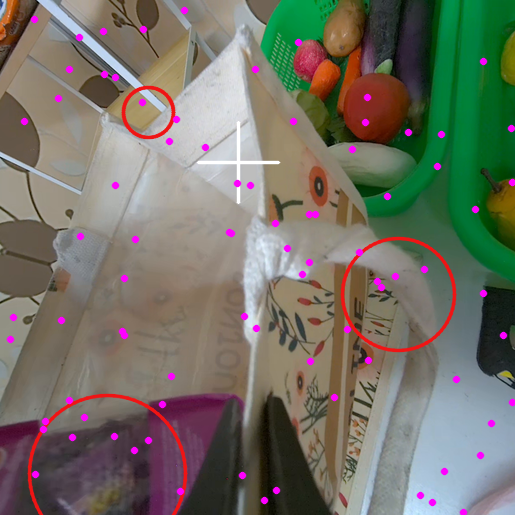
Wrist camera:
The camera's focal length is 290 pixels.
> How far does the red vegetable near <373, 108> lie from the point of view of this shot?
33.0 centimeters.
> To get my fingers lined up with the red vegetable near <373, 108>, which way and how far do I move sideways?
Right: 14.2 centimeters.
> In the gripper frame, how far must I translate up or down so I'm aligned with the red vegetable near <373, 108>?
Up: 7.6 centimeters.
